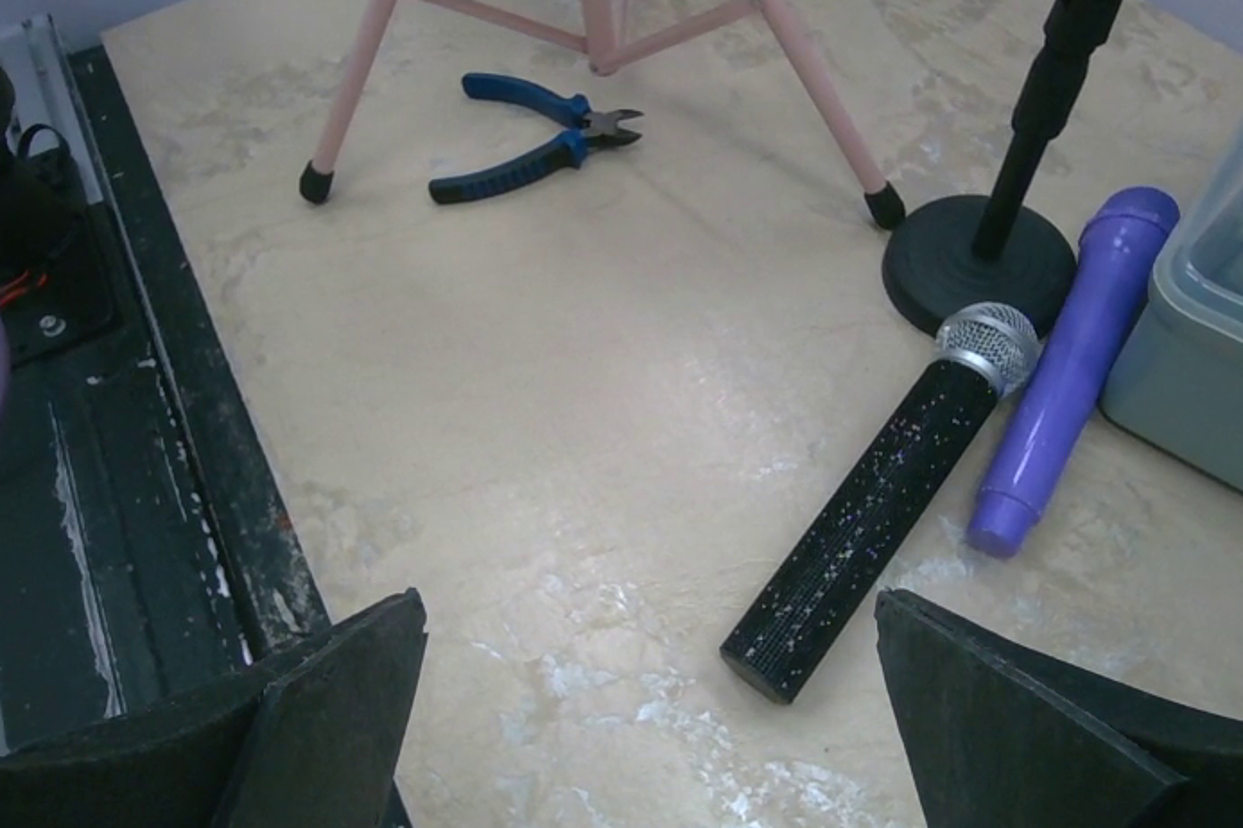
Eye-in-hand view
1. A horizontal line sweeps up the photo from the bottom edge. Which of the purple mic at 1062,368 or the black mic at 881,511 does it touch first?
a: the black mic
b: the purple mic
a
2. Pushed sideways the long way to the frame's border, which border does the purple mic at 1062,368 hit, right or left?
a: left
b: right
a
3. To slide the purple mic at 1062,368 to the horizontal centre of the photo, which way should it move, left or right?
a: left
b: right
a
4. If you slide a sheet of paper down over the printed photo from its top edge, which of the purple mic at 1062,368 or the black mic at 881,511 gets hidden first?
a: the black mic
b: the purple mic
b
